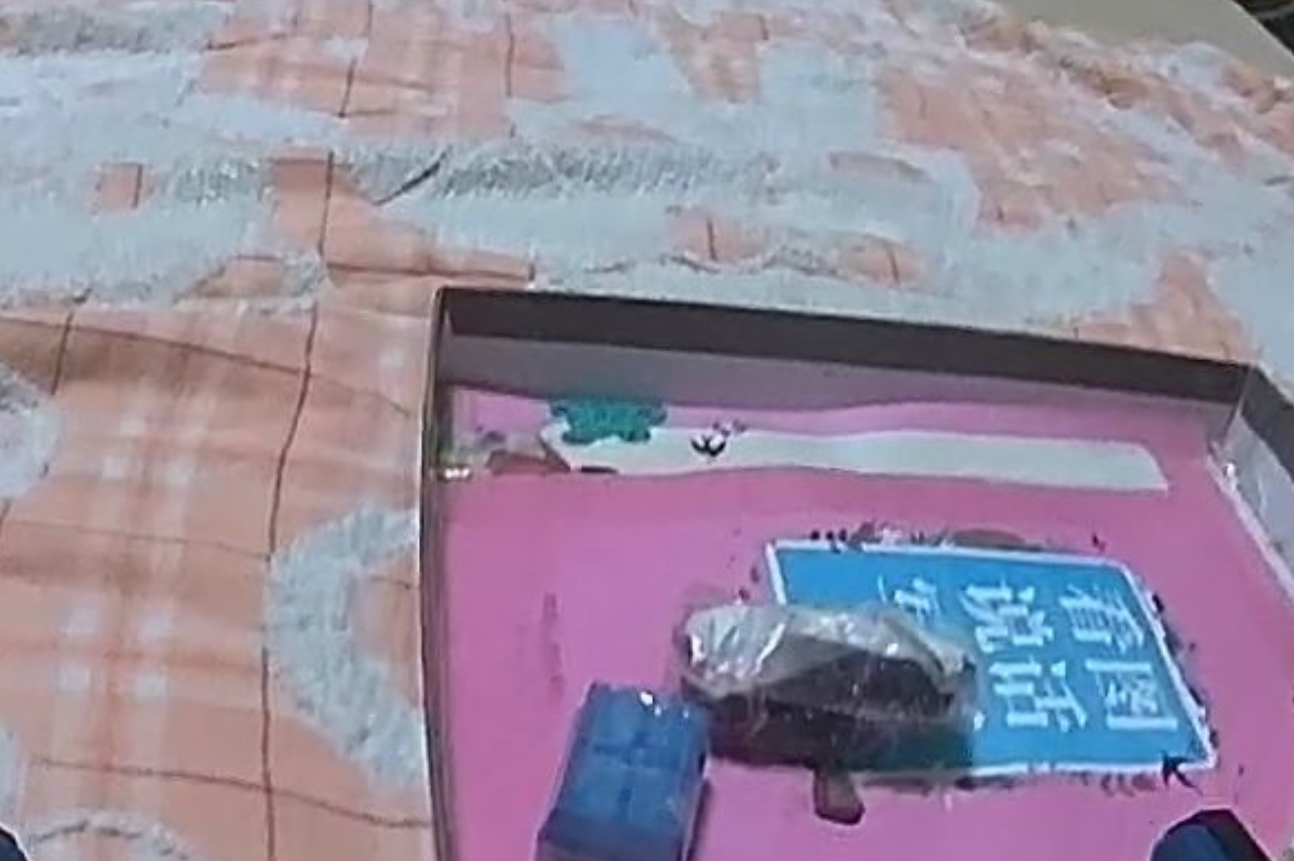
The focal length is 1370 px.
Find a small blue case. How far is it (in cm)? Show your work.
Position in the image: (624, 813)
Endpoints: (559, 777), (697, 812)
Size in pixels = √((697 − 559)² + (812 − 777)²) = 142 px
Actual size ≈ 3.1 cm
Depth = focal length × actual size ÷ size in pixels = 1370 × 3.1 ÷ 142 = 29.9 cm
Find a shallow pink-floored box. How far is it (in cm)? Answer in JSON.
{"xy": [575, 542], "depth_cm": 38.6}
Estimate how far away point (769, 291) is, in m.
0.521
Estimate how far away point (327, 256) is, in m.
0.485
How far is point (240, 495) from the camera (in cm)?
38.1
